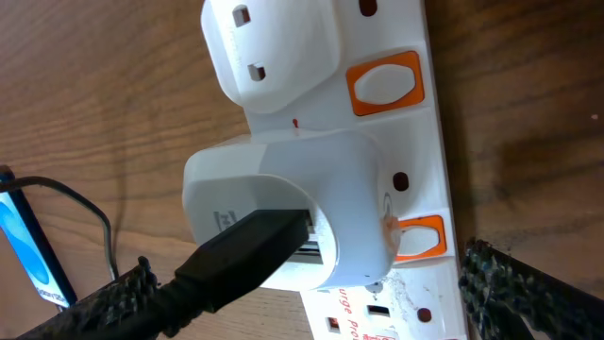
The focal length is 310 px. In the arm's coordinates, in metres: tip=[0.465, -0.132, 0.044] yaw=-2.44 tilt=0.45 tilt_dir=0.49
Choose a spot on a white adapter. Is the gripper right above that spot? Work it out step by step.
White adapter: pixel (322, 60)
Where the gripper would land: (298, 281)
Offset right in the image ≈ -0.002 m
Offset up in the image ≈ 0.064 m
Image right, in the arm's axes = (cos(yaw), sin(yaw)) = (cos(-2.44), sin(-2.44)) = (-0.764, -0.645)
Image up, in the arm's axes = (-sin(yaw), cos(yaw)) = (0.645, -0.764)
Move = offset right · image right + offset up · image up = -0.002 · (-0.764, -0.645) + 0.064 · (0.645, -0.764) = (0.043, -0.048) m
New position = tip + move = (0.465, -0.132) + (0.043, -0.048) = (0.508, -0.180) m
Length of the move = √(0.043² + (-0.048)²) = 0.064 m
Lined up (within 0.02 m)? 0.064 ≥ 0.02, so no
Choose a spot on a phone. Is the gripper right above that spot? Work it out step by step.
Phone: pixel (20, 225)
Where the gripper would land: (298, 281)
Offset right in the image ≈ -0.337 m
Offset up in the image ≈ -0.094 m (measured in the arm's xy plane; from this camera angle, the point appears above the landing spot)
Image right, in the arm's axes = (cos(yaw), sin(yaw)) = (cos(-2.44), sin(-2.44)) = (-0.764, -0.645)
Image up, in the arm's axes = (-sin(yaw), cos(yaw)) = (0.645, -0.764)
Move = offset right · image right + offset up · image up = -0.337 · (-0.764, -0.645) + (-0.094) · (0.645, -0.764) = (0.197, 0.289) m
New position = tip + move = (0.465, -0.132) + (0.197, 0.289) = (0.662, 0.157) m
Length of the move = √(0.197² + 0.289²) = 0.350 m
Lined up (within 0.02 m)? 0.350 ≥ 0.02, so no
